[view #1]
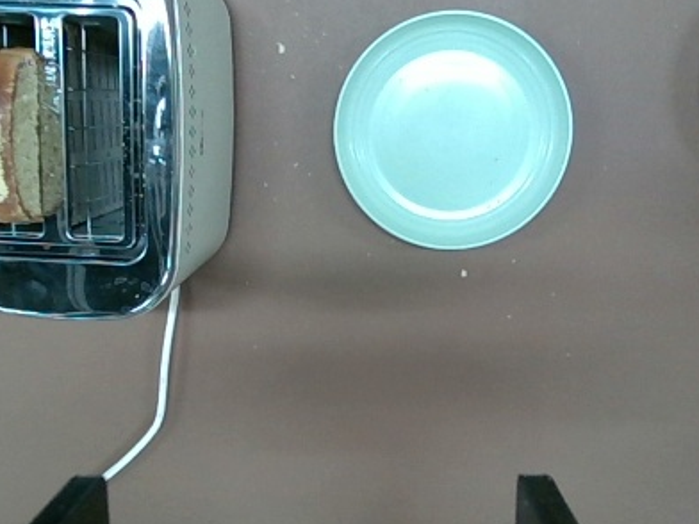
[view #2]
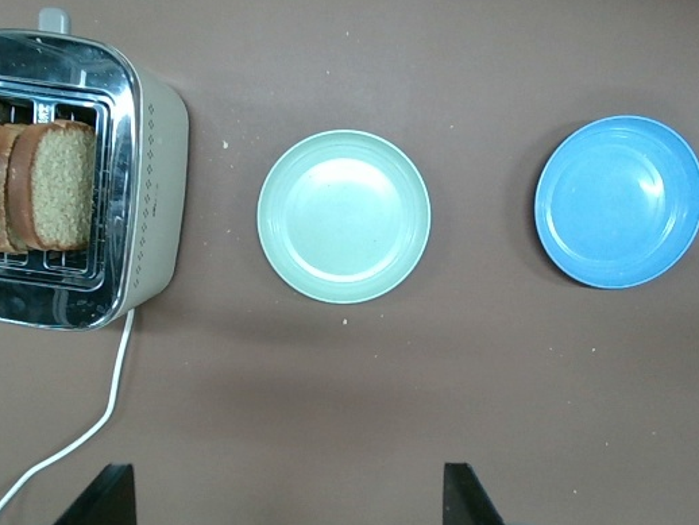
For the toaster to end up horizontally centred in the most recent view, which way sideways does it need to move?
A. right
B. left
A
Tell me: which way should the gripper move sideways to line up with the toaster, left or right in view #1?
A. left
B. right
A
